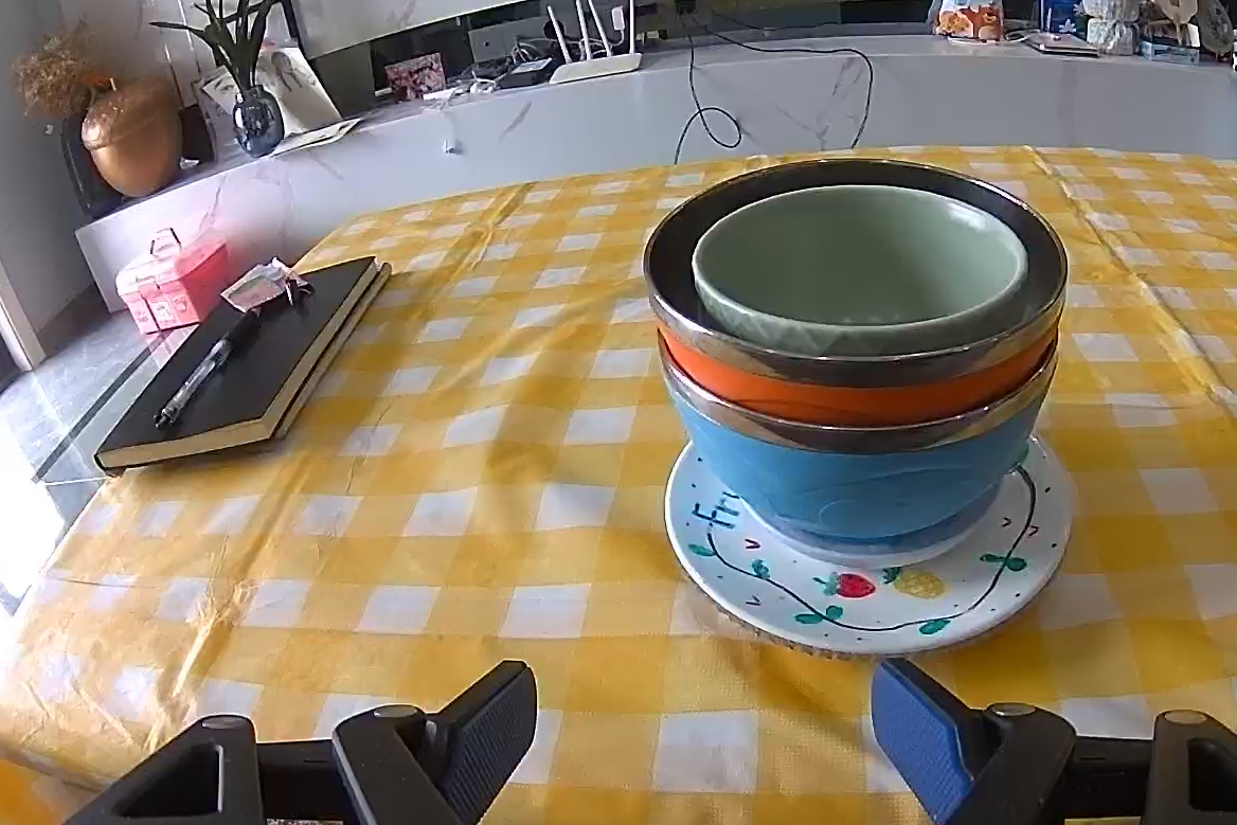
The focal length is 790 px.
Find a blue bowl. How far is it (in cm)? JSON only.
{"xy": [825, 489], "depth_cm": 20.9}
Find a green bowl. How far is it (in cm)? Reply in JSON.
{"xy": [819, 269], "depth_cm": 24.4}
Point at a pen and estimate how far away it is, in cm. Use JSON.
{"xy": [231, 341], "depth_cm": 43.1}
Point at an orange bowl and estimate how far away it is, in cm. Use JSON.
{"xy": [807, 404], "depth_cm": 19.2}
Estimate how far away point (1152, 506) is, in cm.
26.8
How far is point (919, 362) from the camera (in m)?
0.179
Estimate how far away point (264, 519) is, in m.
0.332
